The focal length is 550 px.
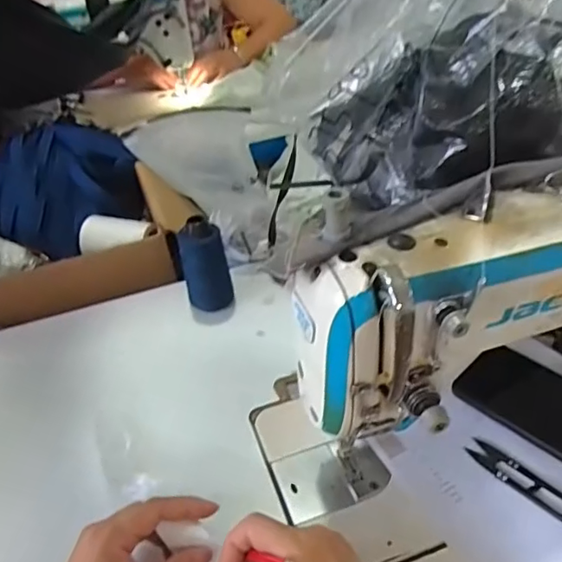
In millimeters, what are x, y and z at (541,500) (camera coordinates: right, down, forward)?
(202, 170, 418)

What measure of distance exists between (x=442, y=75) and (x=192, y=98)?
95.1cm

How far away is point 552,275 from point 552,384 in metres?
0.286

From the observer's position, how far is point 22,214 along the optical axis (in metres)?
0.843

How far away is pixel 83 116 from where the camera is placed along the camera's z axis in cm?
116.7

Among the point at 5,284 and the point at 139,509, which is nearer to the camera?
the point at 139,509

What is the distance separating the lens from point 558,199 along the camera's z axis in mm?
361

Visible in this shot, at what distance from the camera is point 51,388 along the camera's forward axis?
593 mm

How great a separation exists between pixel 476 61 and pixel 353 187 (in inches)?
5.19

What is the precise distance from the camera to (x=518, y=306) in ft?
1.153

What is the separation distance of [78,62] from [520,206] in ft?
2.745

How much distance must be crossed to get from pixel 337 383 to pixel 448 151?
0.182 m

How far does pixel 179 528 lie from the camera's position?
38.3cm

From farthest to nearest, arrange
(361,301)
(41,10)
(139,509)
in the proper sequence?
(41,10)
(139,509)
(361,301)

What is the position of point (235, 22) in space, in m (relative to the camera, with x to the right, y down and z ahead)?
(-0.117, -0.660, 1.456)

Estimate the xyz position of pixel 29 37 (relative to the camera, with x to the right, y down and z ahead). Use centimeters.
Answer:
(-37.9, -36.7, 86.1)

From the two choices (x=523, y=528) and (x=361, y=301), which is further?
(x=523, y=528)

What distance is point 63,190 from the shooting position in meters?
0.842

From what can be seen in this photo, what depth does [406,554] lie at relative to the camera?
1.336 feet

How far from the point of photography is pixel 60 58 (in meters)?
0.927

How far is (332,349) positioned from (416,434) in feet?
0.644

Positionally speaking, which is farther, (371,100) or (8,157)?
(8,157)

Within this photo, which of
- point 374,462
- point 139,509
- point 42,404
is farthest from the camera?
point 42,404
